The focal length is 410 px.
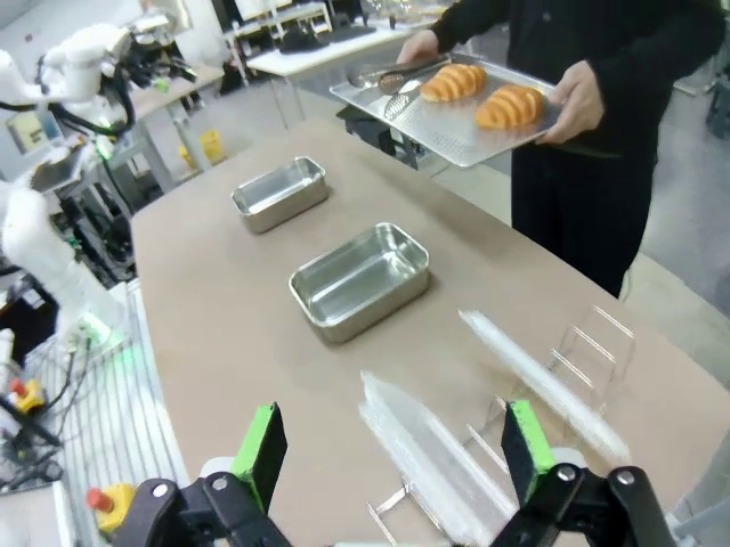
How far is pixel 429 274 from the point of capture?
0.559m

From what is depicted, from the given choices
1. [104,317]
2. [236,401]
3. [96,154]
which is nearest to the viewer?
[236,401]

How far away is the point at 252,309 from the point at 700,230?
2.189 meters

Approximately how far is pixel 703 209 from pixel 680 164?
1.495ft

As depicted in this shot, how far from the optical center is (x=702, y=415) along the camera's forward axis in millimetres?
350

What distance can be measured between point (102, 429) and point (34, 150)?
9.201 ft

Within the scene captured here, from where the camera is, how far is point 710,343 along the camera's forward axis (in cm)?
123.8

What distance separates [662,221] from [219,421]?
2.194 meters

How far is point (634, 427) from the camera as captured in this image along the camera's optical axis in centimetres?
37.3

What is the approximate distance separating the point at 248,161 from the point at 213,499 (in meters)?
1.046

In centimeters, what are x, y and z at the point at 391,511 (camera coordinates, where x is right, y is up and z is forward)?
(2.8, -24.0, 38.8)

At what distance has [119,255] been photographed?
2.263m

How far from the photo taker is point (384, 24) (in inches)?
74.82

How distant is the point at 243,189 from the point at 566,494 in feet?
2.752

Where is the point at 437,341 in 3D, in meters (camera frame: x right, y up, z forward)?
(0.093, -0.075, 0.524)

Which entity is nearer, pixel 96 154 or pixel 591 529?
pixel 591 529

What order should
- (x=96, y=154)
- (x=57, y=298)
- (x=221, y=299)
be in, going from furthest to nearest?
(x=96, y=154) > (x=57, y=298) > (x=221, y=299)

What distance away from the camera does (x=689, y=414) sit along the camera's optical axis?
35.8 cm

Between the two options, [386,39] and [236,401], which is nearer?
[236,401]

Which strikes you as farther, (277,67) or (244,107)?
(244,107)

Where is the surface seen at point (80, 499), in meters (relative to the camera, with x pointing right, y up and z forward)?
(-0.560, -0.426, 0.590)

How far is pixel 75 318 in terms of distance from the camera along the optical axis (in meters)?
0.816

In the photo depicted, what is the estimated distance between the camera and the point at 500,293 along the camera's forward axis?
551 millimetres
